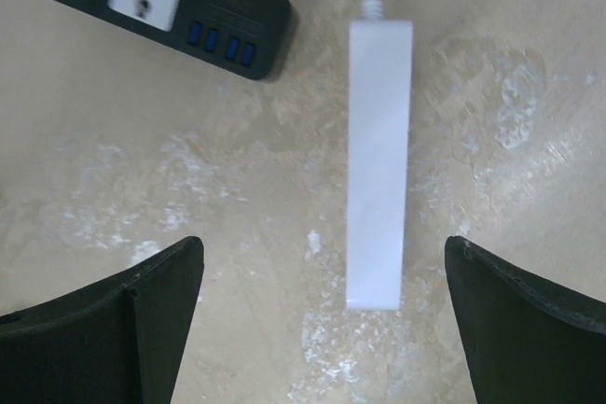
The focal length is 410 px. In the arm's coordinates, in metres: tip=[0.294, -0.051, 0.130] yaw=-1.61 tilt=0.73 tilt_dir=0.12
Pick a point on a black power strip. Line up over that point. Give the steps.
Black power strip: pixel (209, 14)
Spot straight below the gripper: (344, 206)
Gap right in the image ~ -0.074 m
Gap up in the image ~ 0.104 m
Image right, in the arm's axes = (cos(yaw), sin(yaw)) = (cos(-1.61), sin(-1.61)) = (-0.039, -0.999)
Image up, in the arm's axes = (-sin(yaw), cos(yaw)) = (0.999, -0.039)
Move = gap right * image right + gap up * image up = -0.074 * (-0.039, -0.999) + 0.104 * (0.999, -0.039) = (0.107, 0.070) m
Target = tip + move = (0.294, -0.051) + (0.107, 0.070) = (0.401, 0.019) m
Length of the move = sqrt(0.107**2 + 0.070**2) = 0.128 m
Lined up already (within 0.02 m)? 0.128 >= 0.02, so no
